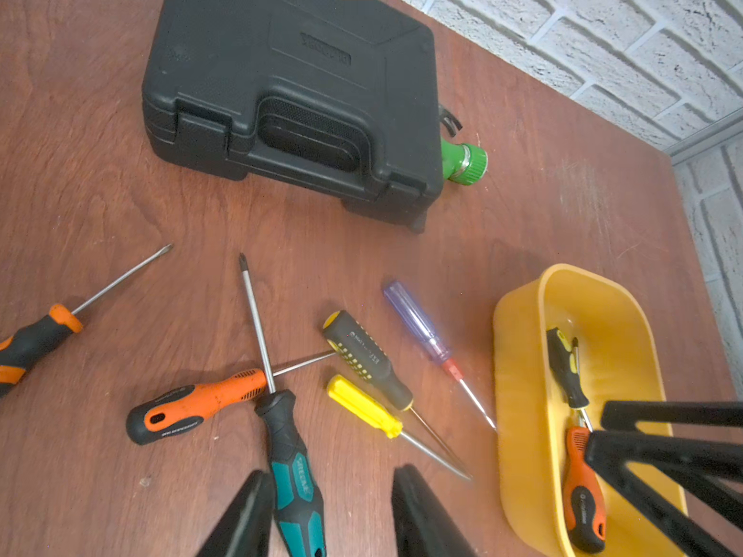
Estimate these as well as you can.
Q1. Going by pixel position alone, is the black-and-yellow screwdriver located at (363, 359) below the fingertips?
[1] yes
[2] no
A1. [2]

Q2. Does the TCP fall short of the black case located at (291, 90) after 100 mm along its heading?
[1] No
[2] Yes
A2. [2]

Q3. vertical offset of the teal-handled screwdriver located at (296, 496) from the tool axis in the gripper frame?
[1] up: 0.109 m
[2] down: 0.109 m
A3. [2]

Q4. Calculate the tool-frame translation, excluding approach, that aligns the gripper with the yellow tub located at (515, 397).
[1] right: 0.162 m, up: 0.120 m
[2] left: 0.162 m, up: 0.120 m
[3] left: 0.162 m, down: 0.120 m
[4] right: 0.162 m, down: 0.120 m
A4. [4]

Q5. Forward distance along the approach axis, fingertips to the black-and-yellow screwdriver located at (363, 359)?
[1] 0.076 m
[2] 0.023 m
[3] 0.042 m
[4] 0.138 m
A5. [4]

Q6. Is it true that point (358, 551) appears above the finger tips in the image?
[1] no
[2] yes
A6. [1]

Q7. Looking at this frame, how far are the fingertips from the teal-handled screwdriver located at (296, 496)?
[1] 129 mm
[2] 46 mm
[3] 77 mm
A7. [1]

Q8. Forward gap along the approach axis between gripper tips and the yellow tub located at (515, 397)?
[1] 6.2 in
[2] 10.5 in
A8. [1]

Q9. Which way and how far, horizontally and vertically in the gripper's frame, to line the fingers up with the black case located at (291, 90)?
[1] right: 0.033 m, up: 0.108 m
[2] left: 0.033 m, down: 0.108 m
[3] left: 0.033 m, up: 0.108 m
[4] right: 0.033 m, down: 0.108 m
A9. [3]

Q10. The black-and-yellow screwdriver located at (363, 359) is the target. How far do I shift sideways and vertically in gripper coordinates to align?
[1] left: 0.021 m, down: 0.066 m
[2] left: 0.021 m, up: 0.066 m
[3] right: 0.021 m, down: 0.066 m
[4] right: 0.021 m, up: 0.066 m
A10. [3]

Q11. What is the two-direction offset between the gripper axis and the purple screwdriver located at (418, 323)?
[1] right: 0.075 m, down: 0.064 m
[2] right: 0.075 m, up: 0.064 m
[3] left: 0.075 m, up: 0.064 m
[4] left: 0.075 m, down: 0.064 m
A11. [1]

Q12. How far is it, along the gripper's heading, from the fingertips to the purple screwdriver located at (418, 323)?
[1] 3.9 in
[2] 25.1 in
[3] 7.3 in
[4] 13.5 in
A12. [3]

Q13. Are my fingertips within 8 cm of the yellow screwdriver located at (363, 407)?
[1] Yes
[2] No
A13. [2]

